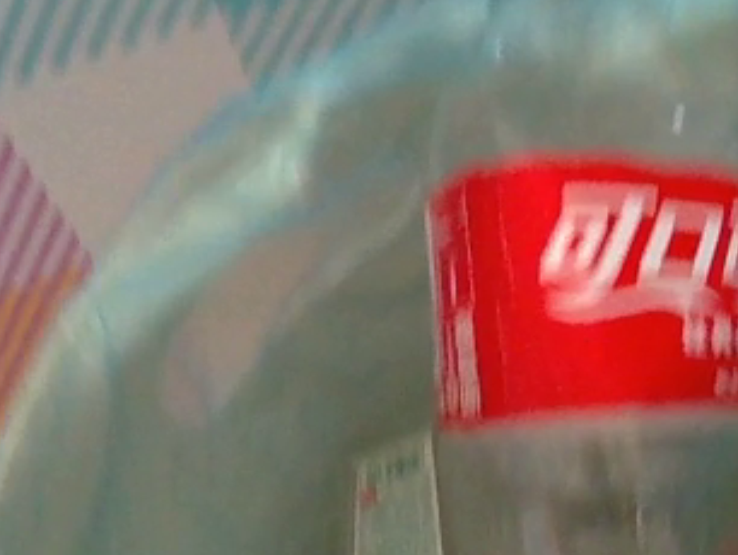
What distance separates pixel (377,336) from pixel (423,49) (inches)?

3.1 inches

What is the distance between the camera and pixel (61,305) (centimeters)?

40.9 centimeters

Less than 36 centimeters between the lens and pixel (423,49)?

Yes

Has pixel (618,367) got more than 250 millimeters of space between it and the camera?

No

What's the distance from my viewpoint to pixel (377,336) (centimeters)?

25.7 centimeters

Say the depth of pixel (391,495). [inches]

9.6 inches

